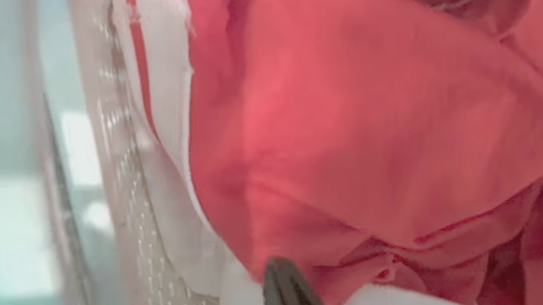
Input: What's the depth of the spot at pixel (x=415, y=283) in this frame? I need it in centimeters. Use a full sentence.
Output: In this image, the depth of the spot at pixel (x=415, y=283) is roughly 19.4 centimeters.
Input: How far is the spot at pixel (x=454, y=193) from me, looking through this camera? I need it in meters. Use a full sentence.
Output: The depth of the spot at pixel (x=454, y=193) is 0.177 meters.
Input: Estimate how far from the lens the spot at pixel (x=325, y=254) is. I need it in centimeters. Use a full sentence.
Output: The spot at pixel (x=325, y=254) sits 17.1 centimeters from the camera.
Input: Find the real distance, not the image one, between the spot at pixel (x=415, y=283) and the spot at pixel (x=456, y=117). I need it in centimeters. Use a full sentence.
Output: From the spot at pixel (x=415, y=283) to the spot at pixel (x=456, y=117) it is 6.6 centimeters.
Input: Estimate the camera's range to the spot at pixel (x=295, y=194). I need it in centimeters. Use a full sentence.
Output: From the lens, the spot at pixel (x=295, y=194) is about 16.1 centimeters away.
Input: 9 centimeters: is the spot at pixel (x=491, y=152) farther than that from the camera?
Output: yep
